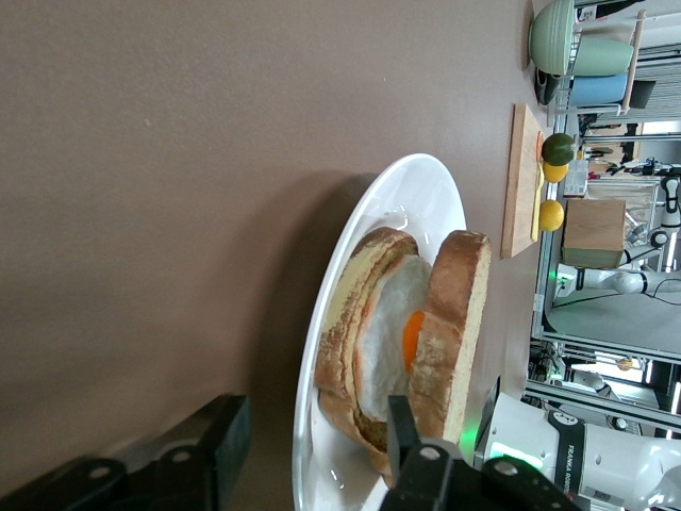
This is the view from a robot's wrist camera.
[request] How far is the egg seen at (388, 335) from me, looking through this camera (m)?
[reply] 0.203 m
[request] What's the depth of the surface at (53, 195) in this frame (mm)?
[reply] 97 mm
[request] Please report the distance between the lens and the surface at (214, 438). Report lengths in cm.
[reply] 12.6 cm
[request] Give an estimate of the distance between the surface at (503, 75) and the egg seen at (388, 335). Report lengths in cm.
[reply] 46.9 cm
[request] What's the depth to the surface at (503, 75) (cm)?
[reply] 53.2 cm
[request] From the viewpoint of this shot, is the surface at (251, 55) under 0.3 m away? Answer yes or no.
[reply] yes
